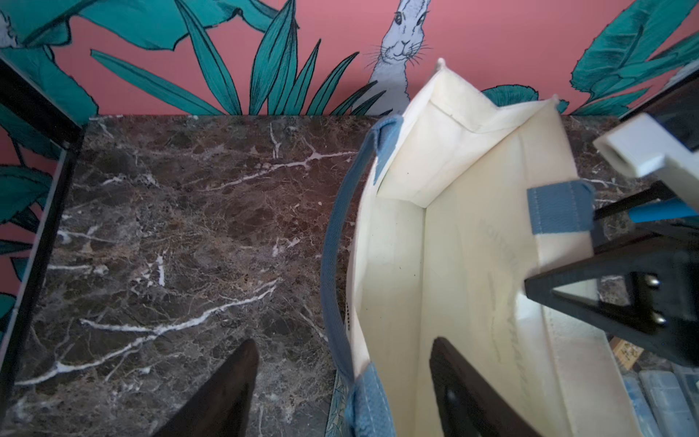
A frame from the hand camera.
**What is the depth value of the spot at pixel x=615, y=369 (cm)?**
15.9cm

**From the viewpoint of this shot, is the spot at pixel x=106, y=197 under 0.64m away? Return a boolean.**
true

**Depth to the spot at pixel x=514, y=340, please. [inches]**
7.8in

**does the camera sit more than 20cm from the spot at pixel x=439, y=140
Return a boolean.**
true

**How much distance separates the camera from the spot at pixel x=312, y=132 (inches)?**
17.7in

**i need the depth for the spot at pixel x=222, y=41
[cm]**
33.5cm

